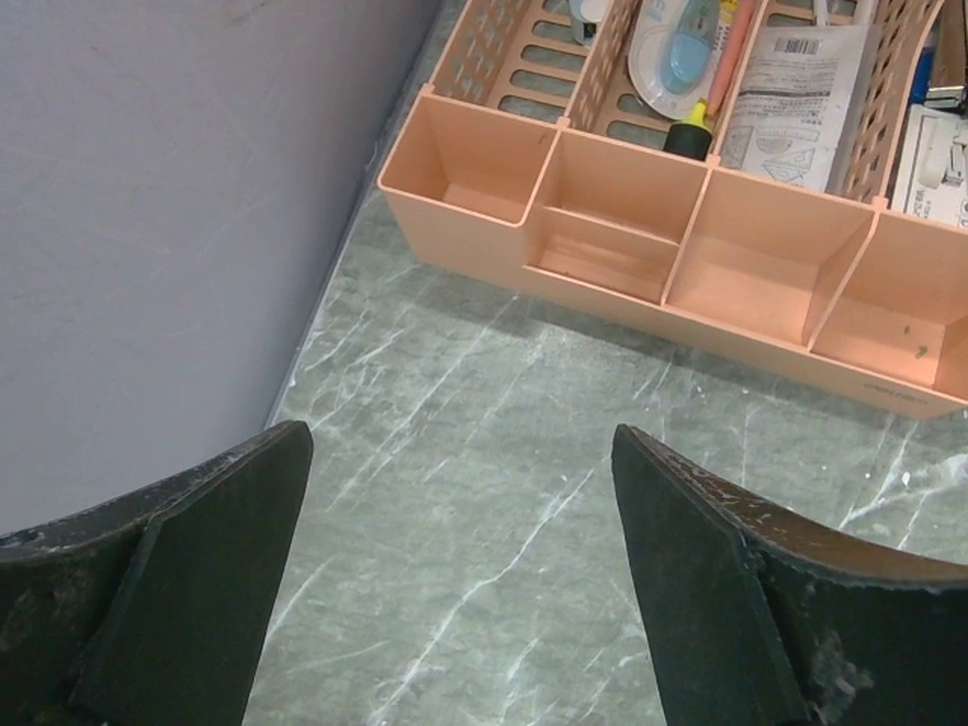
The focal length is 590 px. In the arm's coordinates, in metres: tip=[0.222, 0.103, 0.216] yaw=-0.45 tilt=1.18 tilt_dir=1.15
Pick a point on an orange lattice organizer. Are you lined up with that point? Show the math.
Orange lattice organizer: pixel (481, 180)
Spot straight below the gripper: (522, 505)
Gap right in the picture: about -0.022 m
Gap up in the picture: about 0.207 m
Picture right, in the arm's axes = (cos(yaw), sin(yaw)) = (cos(-0.45), sin(-0.45)) = (0.900, -0.435)
Picture up, in the arm's axes = (-sin(yaw), cos(yaw)) = (0.435, 0.900)
Move = gap right * picture right + gap up * picture up = -0.022 * (0.900, -0.435) + 0.207 * (0.435, 0.900) = (0.070, 0.196) m
New position = tip + move = (0.222, 0.103) + (0.070, 0.196) = (0.292, 0.299) m
Distance to move = sqrt(0.070^2 + 0.196^2) = 0.208 m
Lined up (within 0.02 m)? 0.208 >= 0.02, so no
